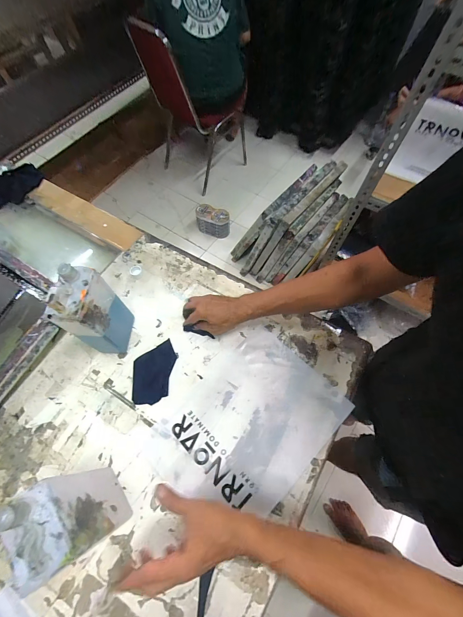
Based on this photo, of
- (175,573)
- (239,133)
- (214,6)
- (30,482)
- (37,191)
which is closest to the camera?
(175,573)

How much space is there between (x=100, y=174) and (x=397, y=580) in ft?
6.883

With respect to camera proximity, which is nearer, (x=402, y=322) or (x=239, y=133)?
(x=402, y=322)

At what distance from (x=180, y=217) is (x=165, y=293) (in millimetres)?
1274

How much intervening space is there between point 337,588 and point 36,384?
0.596 meters

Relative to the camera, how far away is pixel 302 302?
0.480 m

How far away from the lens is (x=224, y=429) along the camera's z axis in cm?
49.7

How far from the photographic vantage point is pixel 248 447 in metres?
0.480

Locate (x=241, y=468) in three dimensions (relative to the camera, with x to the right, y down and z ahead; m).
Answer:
(0.019, 0.289, 0.463)

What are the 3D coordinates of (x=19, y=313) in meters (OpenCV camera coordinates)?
(-0.467, 0.015, 0.577)

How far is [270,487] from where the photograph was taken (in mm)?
448

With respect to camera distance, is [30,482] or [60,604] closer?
[60,604]

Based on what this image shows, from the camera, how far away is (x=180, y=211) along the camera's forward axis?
1763 mm

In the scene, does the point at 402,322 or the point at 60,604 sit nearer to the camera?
the point at 60,604

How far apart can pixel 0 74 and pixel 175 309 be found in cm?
210.7

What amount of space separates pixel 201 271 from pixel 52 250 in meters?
0.410

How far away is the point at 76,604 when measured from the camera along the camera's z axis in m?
0.383

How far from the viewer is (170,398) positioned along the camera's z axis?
52.3cm

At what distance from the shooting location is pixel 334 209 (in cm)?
117.7

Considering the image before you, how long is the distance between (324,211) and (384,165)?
0.440m

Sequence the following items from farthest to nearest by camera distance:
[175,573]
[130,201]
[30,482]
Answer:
[130,201], [30,482], [175,573]

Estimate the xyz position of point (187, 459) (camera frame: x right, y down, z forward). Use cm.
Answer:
(-8.1, 28.0, 47.4)

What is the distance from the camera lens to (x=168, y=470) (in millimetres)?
465
